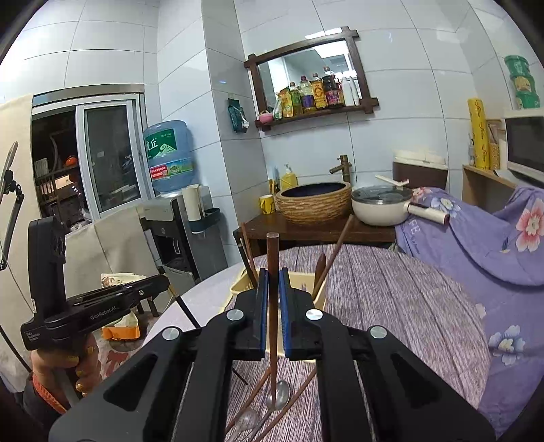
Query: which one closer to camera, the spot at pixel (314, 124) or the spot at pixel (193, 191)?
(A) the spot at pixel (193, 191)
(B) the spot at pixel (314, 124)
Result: (A)
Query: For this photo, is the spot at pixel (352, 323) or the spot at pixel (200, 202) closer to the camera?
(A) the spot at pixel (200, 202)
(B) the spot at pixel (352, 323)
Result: (B)
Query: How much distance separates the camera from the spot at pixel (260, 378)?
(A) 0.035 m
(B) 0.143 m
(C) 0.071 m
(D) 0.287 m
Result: (D)
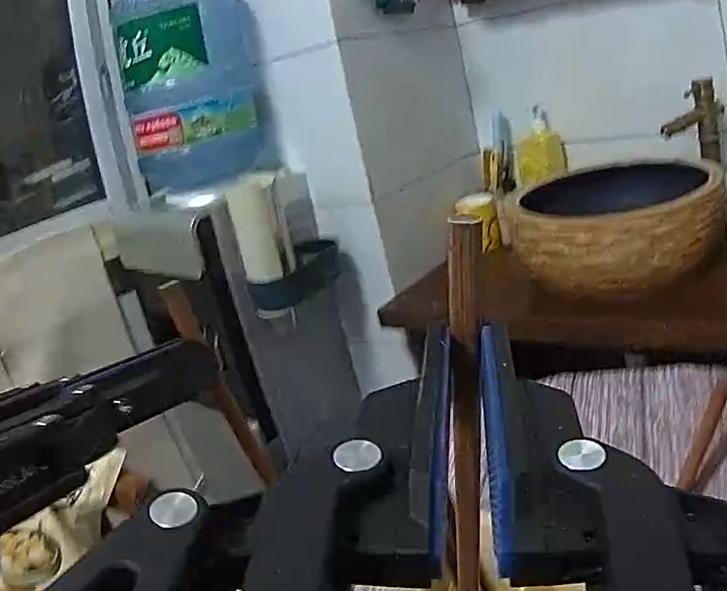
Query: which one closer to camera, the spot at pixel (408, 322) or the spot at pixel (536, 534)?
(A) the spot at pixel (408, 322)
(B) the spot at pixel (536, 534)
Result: (B)
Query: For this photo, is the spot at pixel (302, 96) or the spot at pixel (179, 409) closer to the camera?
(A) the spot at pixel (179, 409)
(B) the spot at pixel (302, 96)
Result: (B)
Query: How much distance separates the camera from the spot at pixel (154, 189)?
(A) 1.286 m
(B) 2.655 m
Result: (A)
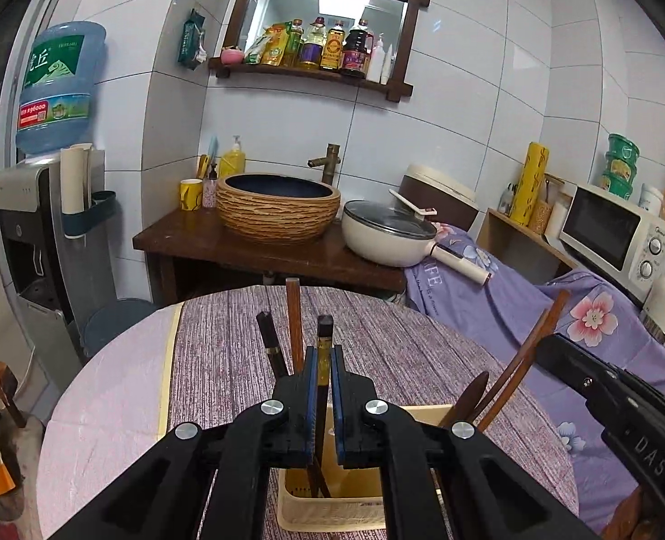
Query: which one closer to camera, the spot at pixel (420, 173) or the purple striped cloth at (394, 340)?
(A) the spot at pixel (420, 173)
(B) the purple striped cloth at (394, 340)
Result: (B)
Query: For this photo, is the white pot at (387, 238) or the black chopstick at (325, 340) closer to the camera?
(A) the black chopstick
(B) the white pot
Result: (A)
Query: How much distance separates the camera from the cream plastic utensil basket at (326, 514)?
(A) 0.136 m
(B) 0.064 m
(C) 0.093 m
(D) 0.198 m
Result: (A)
